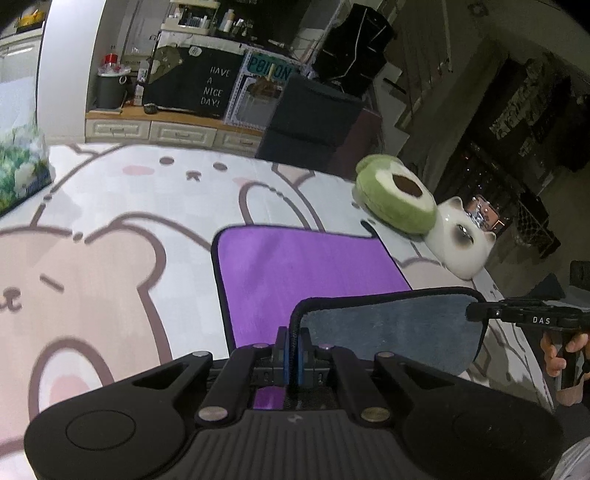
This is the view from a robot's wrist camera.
The spot at (489, 165) or the spot at (363, 391): which one is nearer the camera?
Answer: the spot at (363, 391)
From the spot at (489, 165), how far is the spot at (149, 313) (feet)? Roughly is fine.
Answer: 10 ft
what is distance of the spot at (493, 142) to the camera
In feet, please. Roughly is fine.
Answer: 7 ft
What's the distance to the spot at (142, 101) from the camera position (feet)? Roughly is fine.
Answer: 5 ft
Looking at this photo, is the spot at (343, 390) or the spot at (149, 313) farther from where the picture was taken?
Answer: the spot at (149, 313)
Measure the spot at (343, 390) to the spot at (248, 103), straight line. In feet, please. Roughly is fine.
Answer: 7 ft
